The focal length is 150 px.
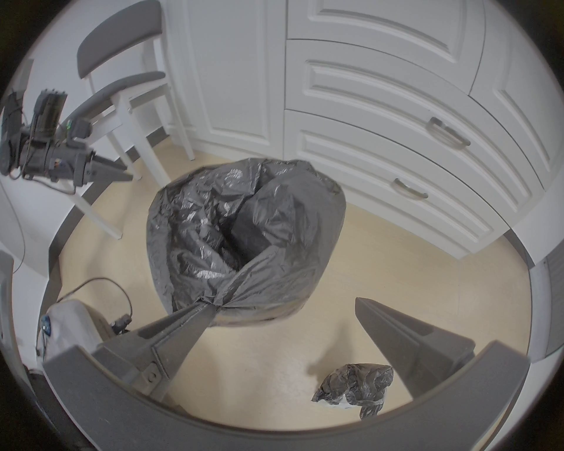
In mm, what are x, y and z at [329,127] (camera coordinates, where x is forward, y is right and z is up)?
(338, 121, 251)

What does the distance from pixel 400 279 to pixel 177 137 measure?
3.959ft

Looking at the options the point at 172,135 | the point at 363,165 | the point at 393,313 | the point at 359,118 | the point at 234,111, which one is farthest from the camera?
the point at 172,135

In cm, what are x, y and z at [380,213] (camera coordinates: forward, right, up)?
(47.0, 34.3, 4.2)

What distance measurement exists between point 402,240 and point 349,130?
1.284 ft

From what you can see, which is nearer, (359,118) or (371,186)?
(359,118)

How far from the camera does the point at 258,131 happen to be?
45.2 centimetres

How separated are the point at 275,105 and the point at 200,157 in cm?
51.0

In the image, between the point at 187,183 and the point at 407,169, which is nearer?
the point at 187,183

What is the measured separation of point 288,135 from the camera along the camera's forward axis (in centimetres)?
41.6

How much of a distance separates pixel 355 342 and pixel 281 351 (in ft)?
0.585

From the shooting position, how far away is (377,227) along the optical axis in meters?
0.461

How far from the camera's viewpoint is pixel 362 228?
1.508 ft

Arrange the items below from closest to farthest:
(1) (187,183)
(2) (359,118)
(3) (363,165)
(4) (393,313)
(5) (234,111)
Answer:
(4) (393,313) < (1) (187,183) < (2) (359,118) < (3) (363,165) < (5) (234,111)

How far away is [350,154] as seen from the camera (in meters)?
0.365

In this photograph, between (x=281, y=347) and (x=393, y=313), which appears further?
(x=281, y=347)

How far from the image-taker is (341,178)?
0.439 m

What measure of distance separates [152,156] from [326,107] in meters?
0.441

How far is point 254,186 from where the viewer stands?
0.230 meters

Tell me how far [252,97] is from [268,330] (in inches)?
24.50

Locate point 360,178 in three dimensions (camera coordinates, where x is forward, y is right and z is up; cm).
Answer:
(40.1, 22.9, 13.9)

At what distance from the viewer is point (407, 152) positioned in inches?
10.89

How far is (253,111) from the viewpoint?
15.64 inches
